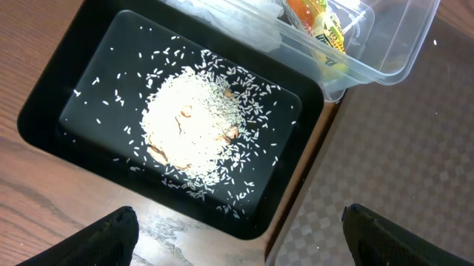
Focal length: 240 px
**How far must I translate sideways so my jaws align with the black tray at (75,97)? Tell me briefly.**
Around 18.6 cm left.

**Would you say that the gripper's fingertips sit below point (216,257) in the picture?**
No.

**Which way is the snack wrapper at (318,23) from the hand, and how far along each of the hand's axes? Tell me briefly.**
Looks like 9.8 cm right, 6.5 cm up and 25.0 cm forward.

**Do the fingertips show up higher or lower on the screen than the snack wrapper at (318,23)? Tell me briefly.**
The fingertips are lower in the shot.

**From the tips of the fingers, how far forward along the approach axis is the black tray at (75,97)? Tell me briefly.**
Close to 19.0 cm.

